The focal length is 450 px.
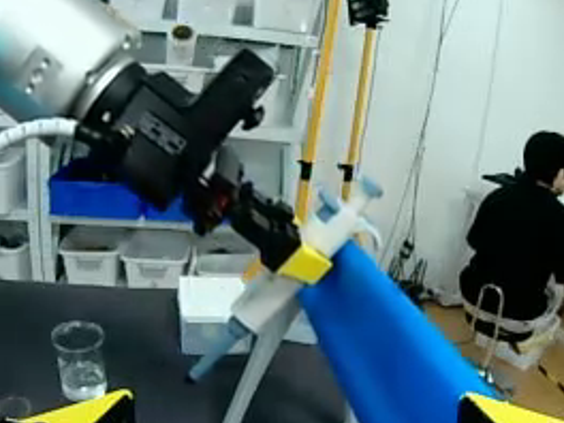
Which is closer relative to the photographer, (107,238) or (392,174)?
(107,238)

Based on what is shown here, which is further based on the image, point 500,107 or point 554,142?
point 500,107

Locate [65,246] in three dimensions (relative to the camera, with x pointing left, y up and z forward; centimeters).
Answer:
(105.1, -15.7, 200.4)

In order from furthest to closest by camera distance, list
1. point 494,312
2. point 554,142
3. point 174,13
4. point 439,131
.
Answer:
point 439,131, point 174,13, point 494,312, point 554,142

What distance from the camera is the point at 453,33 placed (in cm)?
245.3

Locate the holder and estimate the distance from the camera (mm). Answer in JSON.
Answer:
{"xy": [383, 372], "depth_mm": 216}

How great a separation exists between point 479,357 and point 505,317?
59.6 cm

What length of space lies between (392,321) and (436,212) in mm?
2684

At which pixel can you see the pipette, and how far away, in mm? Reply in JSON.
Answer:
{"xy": [251, 315], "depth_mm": 336}

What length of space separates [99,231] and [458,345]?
1.96 m

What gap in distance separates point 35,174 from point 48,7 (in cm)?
177.4

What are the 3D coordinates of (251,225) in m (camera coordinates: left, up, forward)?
(0.020, -0.009, 0.286)

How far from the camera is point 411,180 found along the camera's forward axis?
264.2 cm

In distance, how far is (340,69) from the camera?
2360 mm

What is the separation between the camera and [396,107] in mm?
2503

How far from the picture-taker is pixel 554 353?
83.73 inches

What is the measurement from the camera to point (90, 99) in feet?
0.81

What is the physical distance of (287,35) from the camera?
1781mm

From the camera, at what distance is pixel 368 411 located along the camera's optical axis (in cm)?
21.4
